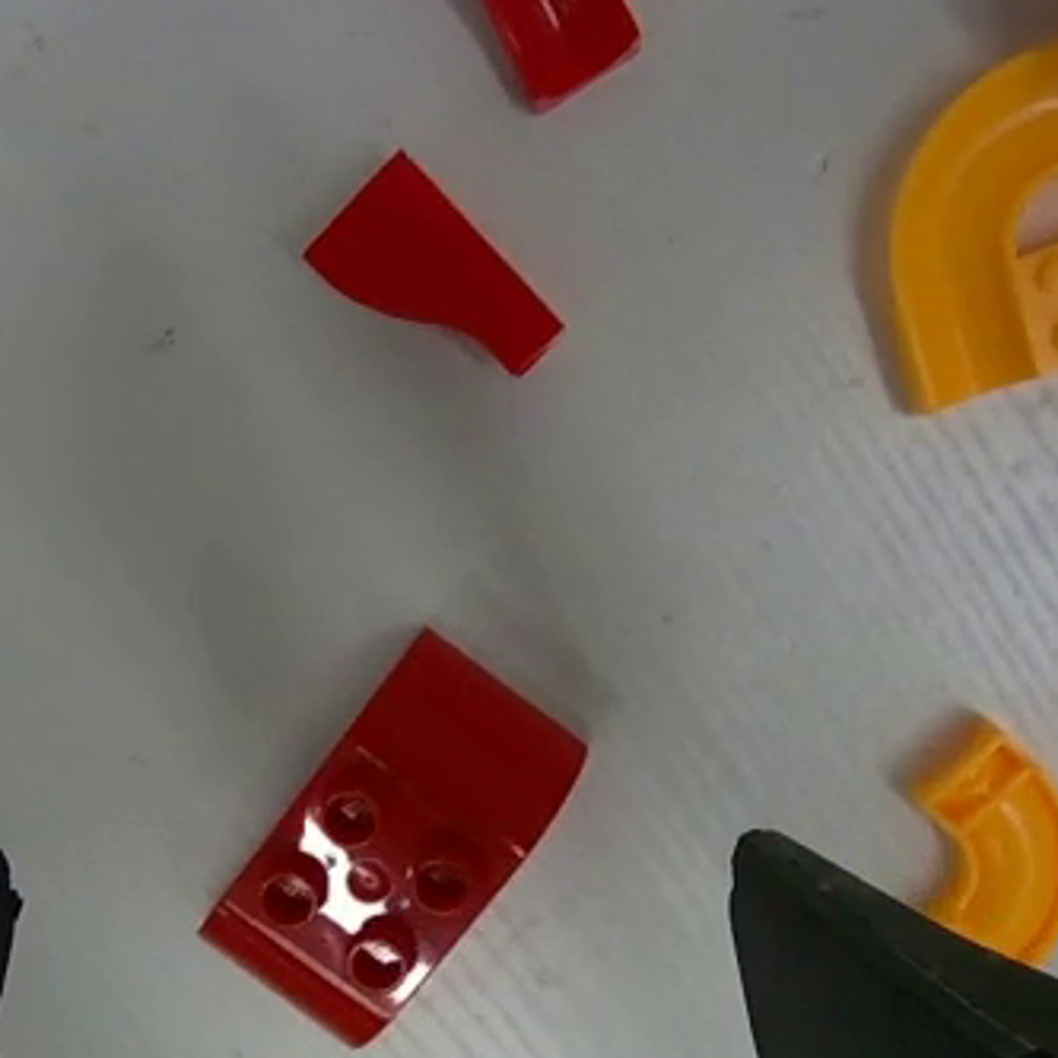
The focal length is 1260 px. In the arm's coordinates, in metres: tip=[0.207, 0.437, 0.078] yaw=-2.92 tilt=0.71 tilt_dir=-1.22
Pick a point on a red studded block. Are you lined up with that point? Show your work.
Red studded block: pixel (430, 802)
Spot straight below the gripper: (406, 791)
Offset right in the picture ≈ 0.004 m
Offset up in the picture ≈ -0.002 m
Picture right, in the arm's axes = (cos(yaw), sin(yaw)) = (cos(-2.92), sin(-2.92)) = (-0.976, -0.220)
Picture up, in the arm's axes = (-sin(yaw), cos(yaw)) = (0.220, -0.976)
Move = offset right × picture right + offset up × picture up = 0.004 × (-0.976, -0.220) + (-0.002) × (0.220, -0.976) = (-0.004, 0.001) m
New position = tip + move = (0.207, 0.437) + (-0.004, 0.001) = (0.203, 0.438) m
Length of the move = √((-0.004)² + 0.001²) = 0.004 m
Lined up (within 0.02 m)? 0.004 < 0.02, so yes
